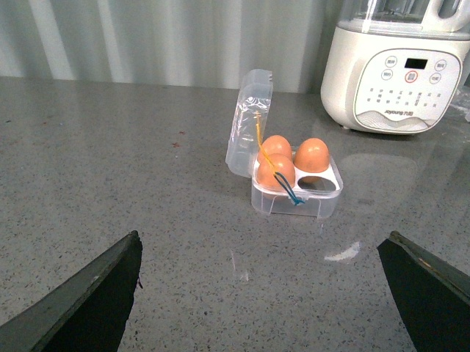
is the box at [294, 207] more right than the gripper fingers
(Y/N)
Y

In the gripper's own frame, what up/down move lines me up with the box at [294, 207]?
down: 11.4 centimeters

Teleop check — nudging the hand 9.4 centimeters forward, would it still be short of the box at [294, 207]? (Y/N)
Y

